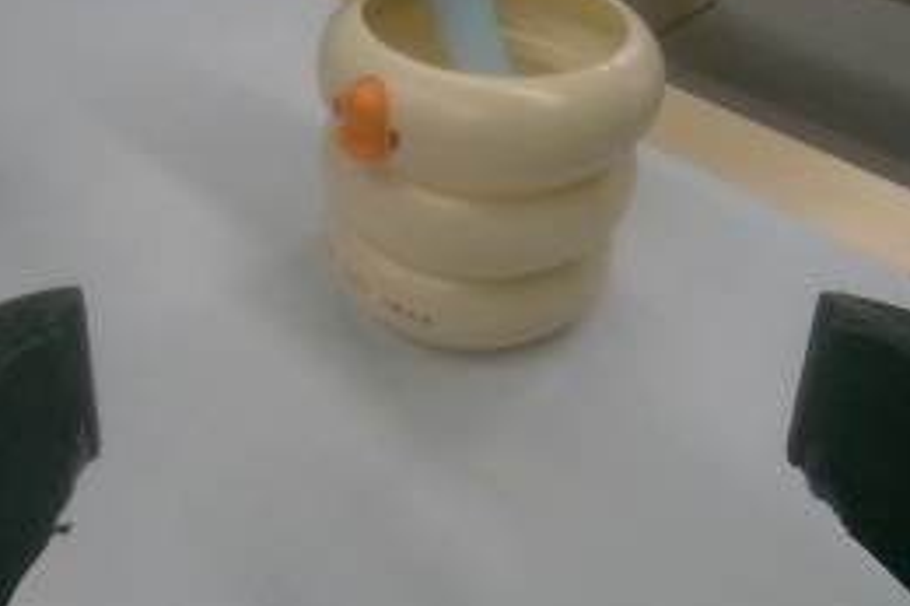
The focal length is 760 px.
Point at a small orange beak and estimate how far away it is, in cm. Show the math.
Pixel: (365, 117)
Edge pixels: (360, 78), (370, 158)
Size in pixels = √((370 − 360)² + (158 − 78)²) = 81 px
Physical size ≈ 2.1 cm
Depth = focal length × physical size / size in pixels = 760 × 2.1 / 81 = 19.7 cm
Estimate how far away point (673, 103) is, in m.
0.417
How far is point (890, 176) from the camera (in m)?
1.536
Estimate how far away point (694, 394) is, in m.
0.245
